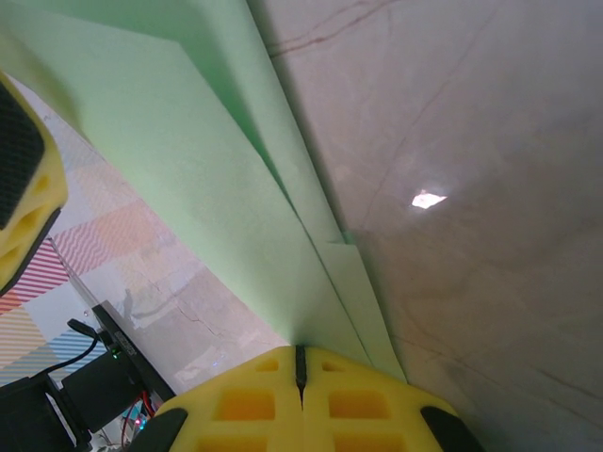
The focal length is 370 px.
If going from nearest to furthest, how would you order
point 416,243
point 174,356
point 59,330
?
point 416,243
point 174,356
point 59,330

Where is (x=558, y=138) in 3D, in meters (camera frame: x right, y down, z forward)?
(0.026, -0.009, 0.036)

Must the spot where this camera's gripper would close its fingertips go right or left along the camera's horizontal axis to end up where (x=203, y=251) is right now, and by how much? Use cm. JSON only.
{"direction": "left", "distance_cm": 2.6}

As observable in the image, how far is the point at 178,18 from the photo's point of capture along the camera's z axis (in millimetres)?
60

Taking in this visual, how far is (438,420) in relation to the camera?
5.8cm

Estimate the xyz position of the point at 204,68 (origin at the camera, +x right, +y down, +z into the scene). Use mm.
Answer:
(-15, -27, 61)

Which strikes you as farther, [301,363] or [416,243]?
[301,363]

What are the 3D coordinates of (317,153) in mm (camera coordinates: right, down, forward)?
(3, -12, 61)

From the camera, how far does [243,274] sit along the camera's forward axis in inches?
3.42

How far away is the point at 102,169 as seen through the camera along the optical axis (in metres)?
0.16

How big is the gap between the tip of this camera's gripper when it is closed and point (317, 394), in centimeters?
2.7

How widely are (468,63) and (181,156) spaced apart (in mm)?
57

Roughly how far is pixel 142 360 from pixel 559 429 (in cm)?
37.6

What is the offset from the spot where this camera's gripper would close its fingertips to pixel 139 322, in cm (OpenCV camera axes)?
(-12.0, 3.7, 18.6)

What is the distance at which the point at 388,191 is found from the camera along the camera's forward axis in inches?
2.12

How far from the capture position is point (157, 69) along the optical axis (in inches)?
2.63

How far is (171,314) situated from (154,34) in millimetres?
154

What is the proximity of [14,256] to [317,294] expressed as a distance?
2.79 inches

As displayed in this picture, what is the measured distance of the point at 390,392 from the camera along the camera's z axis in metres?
0.07

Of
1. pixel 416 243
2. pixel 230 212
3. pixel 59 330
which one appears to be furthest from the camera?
pixel 59 330

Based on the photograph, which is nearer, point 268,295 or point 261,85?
point 261,85

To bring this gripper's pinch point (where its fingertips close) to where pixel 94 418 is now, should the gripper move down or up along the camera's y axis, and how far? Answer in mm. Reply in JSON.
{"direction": "down", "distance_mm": 146}

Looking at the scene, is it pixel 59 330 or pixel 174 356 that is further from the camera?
pixel 59 330

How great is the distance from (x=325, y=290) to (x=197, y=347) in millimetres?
132

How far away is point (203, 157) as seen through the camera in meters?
0.07

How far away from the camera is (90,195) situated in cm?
20.3

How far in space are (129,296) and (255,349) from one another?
16.9 centimetres
